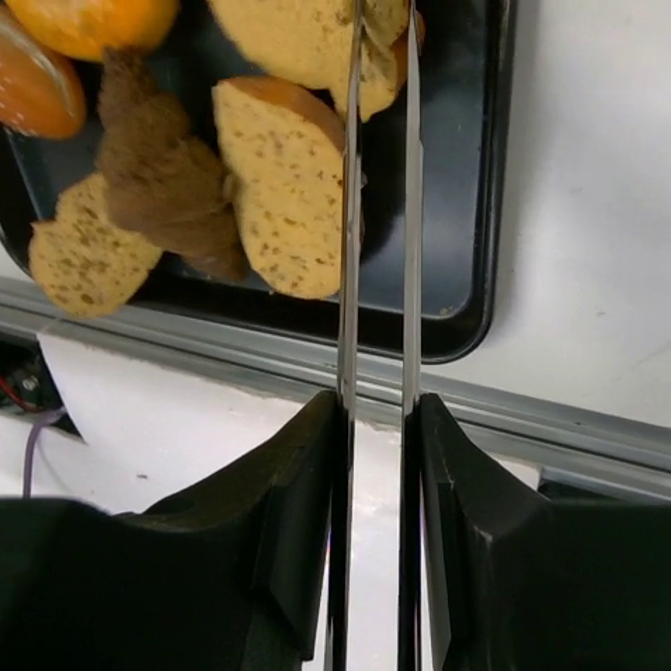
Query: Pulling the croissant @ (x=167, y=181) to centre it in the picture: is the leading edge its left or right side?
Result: right
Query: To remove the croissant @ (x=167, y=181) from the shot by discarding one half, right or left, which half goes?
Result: left
